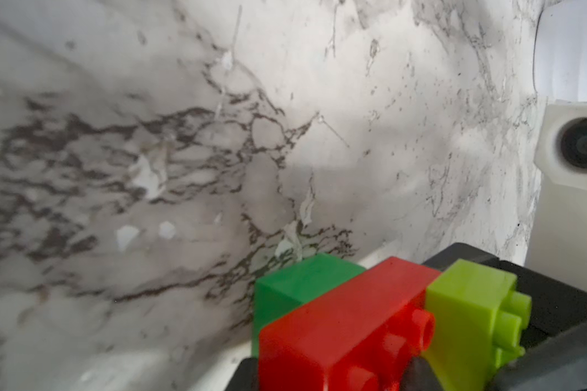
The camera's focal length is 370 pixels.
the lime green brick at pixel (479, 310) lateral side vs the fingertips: Right
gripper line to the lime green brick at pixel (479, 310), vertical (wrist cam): Up 1.5cm
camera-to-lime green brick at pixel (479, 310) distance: 9.4cm
